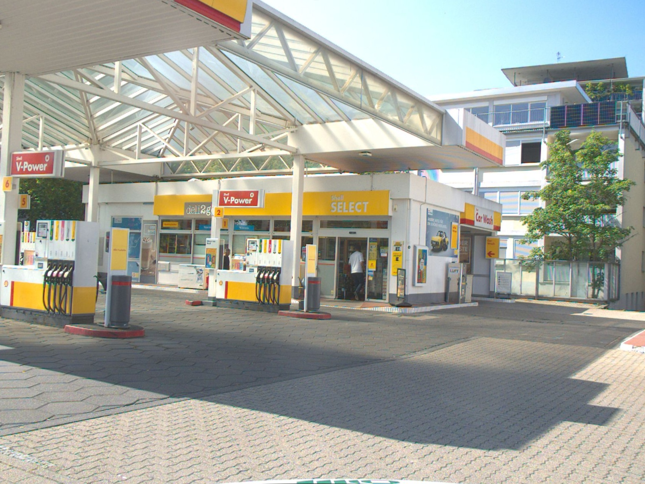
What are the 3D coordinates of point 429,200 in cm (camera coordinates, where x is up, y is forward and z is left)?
(139, 2300, -377)

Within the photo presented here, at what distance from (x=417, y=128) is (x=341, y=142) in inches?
109

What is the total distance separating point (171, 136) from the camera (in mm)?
29405

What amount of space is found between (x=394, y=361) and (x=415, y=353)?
1470mm

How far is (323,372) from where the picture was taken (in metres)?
8.74

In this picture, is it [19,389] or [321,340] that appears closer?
[19,389]

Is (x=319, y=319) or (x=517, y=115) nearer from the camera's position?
(x=319, y=319)

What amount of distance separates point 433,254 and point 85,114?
14.7m

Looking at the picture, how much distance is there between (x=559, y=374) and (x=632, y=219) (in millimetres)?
32177

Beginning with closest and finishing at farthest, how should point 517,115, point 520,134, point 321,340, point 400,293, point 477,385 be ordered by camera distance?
point 477,385 → point 321,340 → point 400,293 → point 520,134 → point 517,115

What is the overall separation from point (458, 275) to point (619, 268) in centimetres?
1372

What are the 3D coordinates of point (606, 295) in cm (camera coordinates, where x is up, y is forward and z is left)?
(-256, 3270, -1415)

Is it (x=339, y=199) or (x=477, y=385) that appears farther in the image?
(x=339, y=199)

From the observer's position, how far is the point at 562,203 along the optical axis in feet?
110

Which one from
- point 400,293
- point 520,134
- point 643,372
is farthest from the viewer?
point 520,134

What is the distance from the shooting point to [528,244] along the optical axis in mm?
37747

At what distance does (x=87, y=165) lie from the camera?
28757 millimetres

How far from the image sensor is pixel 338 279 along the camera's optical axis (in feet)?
76.4

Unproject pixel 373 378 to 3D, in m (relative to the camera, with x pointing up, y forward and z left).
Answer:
(-1.67, 8.40, -0.66)

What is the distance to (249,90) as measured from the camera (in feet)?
67.4

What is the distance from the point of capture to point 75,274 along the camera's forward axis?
12187mm

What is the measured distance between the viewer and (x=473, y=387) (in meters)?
8.12

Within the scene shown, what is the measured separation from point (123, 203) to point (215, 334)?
730 inches
